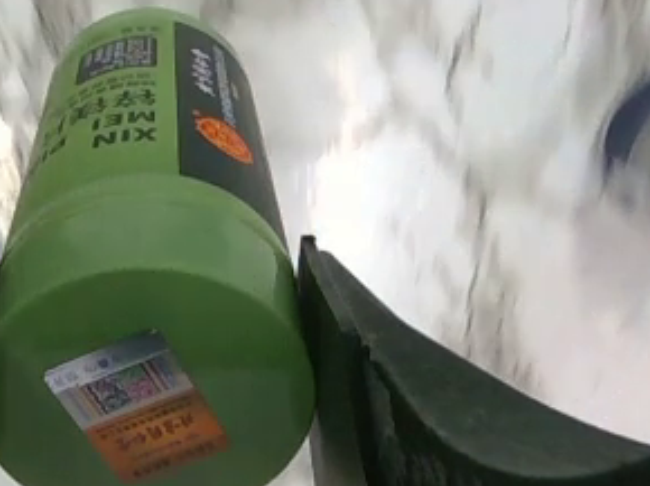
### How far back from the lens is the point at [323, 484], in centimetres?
roughly 13.2 centimetres

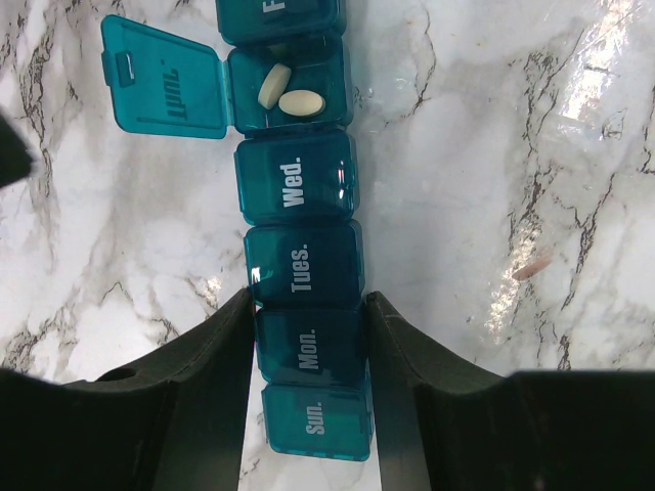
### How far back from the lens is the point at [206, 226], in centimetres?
roughly 16.5 centimetres

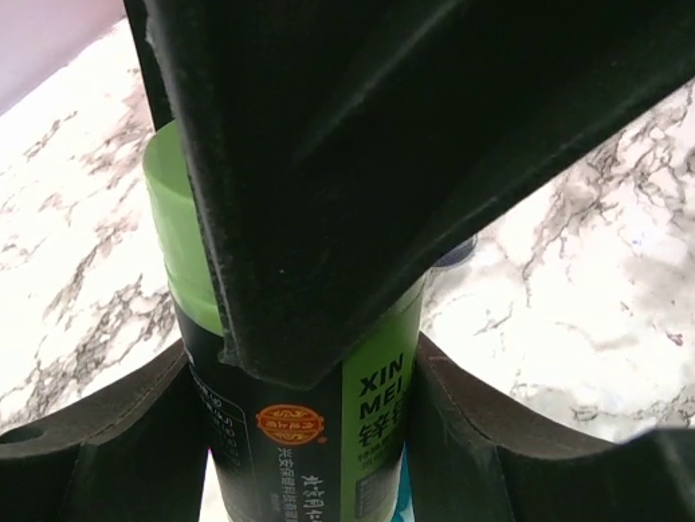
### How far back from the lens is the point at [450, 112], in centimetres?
roughly 5.8 centimetres

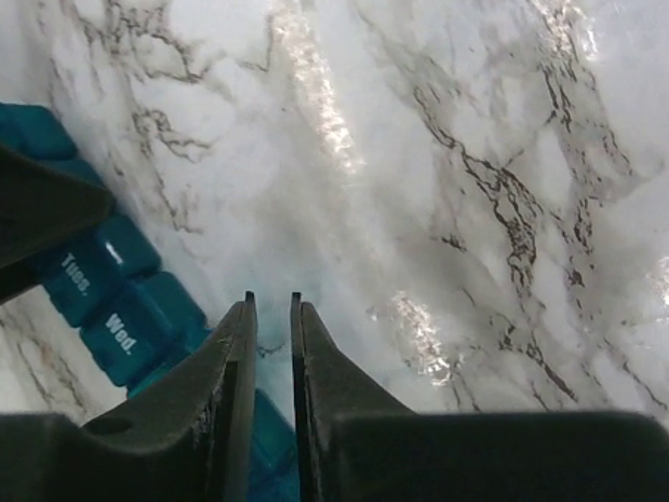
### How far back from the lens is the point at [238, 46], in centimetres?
roughly 19.3 centimetres

